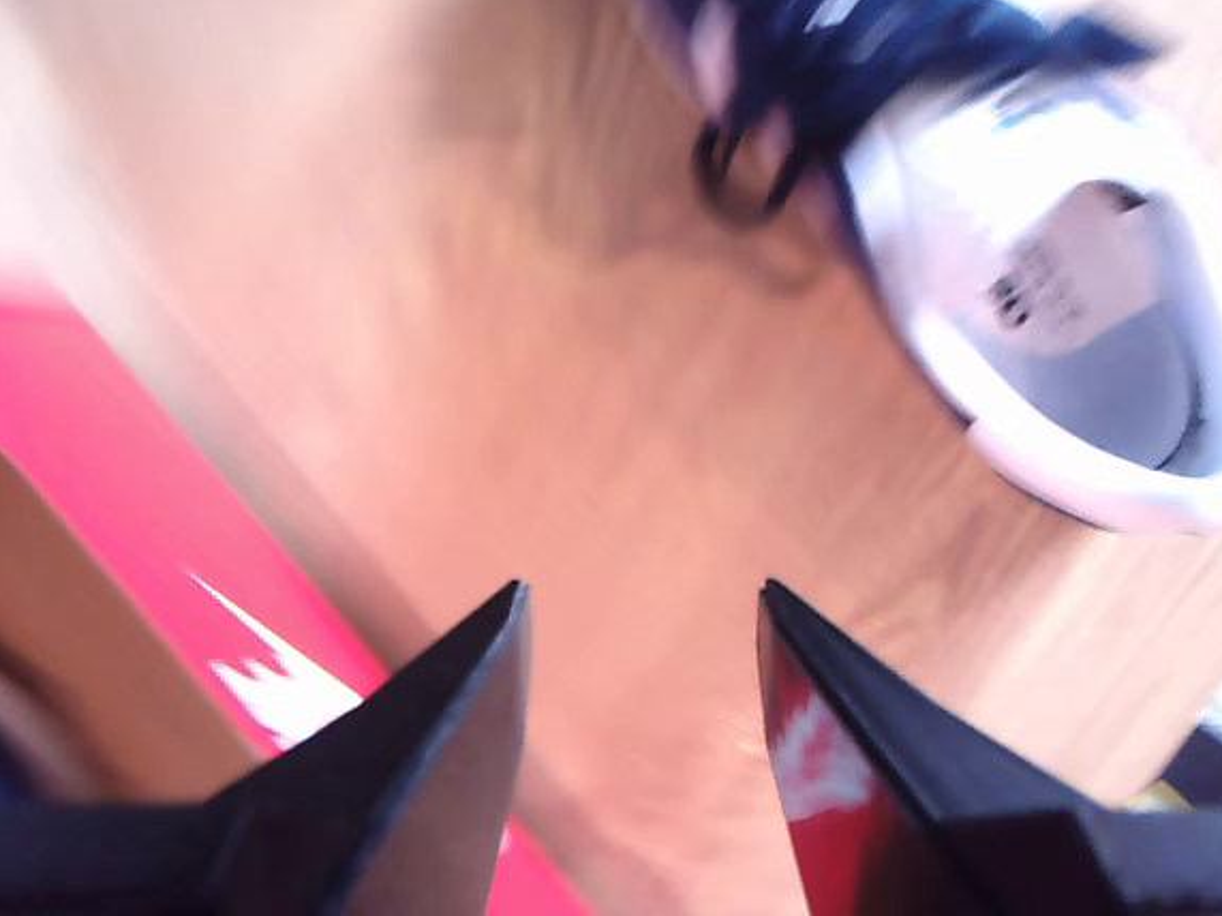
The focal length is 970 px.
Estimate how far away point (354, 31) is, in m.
0.33
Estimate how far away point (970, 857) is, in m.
0.07
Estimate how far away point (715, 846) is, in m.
0.33
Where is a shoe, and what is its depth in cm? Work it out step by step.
Location: (983, 133)
Opposite edges: (871, 271), (1131, 39)
Size in pixels = sqrt((1131 - 871)^2 + (271 - 39)^2) = 348 px
Physical size: about 8.6 cm
Depth = focal length * physical size / size in pixels = 970 * 8.6 / 348 = 24.0 cm
